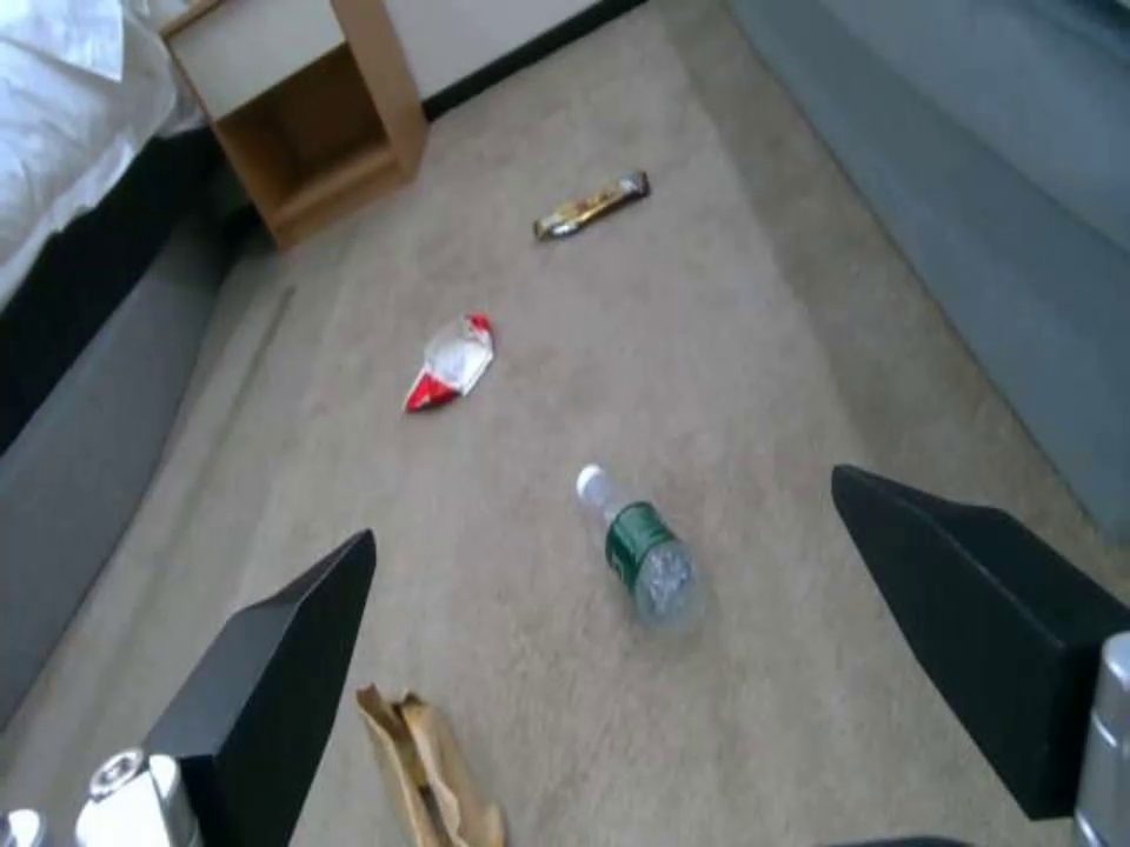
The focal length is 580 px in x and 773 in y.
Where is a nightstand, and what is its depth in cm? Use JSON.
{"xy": [277, 66], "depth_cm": 129.7}
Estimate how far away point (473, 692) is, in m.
0.55
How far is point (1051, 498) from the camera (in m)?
0.45
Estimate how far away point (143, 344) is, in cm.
114.6
